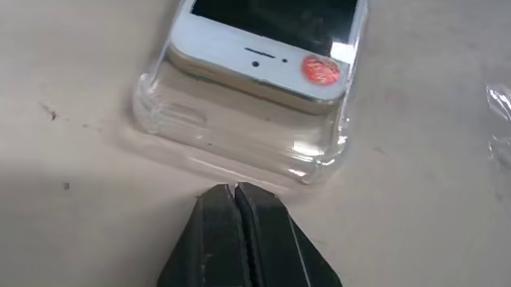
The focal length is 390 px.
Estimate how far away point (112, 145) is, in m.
0.11
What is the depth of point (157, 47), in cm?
11.9
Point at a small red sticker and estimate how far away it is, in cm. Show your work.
Position in the image: (321, 70)
Endpoints: (302, 66), (339, 76)
Size in the image = sqrt((339 - 302)^2 + (76 - 66)^2) = 38 px
Actual size: about 1.1 cm
Distance from the camera = focal length * actual size / size in the image = 390 * 1.1 / 38 = 11.3 cm
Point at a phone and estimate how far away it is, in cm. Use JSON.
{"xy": [268, 24], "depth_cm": 11.4}
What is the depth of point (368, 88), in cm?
12.2
